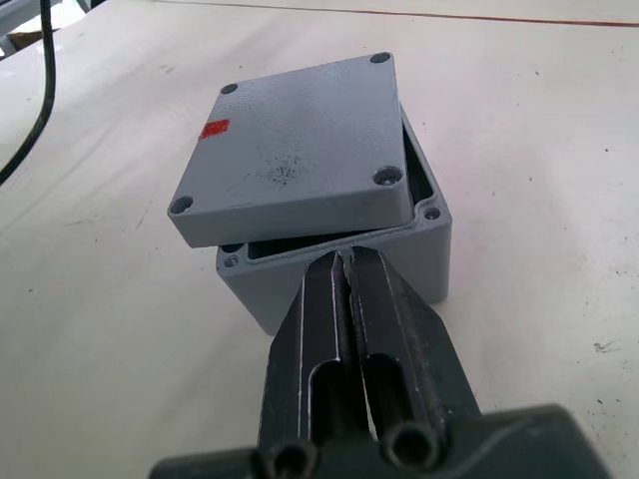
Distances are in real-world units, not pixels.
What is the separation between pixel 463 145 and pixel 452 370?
0.466 feet

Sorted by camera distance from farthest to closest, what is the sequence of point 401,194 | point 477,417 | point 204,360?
point 204,360, point 401,194, point 477,417

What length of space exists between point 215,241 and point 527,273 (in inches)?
4.14

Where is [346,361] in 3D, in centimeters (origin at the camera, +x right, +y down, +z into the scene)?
(0.4, 2.1, 6.5)

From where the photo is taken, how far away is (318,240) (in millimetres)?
114

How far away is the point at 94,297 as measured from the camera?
6.26 inches

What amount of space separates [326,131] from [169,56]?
0.823 ft

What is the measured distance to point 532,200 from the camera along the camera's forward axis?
15.4 centimetres

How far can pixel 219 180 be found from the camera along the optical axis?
113 mm

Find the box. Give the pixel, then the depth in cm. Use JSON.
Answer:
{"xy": [415, 249], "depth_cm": 10.9}

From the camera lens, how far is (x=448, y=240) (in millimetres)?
108

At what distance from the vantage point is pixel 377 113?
0.122 meters

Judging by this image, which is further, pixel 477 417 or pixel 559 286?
pixel 559 286

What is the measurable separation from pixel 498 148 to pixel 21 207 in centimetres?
24.8

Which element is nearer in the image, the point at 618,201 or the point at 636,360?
the point at 636,360

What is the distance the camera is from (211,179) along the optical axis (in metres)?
0.114

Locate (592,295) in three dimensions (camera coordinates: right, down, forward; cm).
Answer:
(9.0, 1.9, 12.6)

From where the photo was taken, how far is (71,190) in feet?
0.699
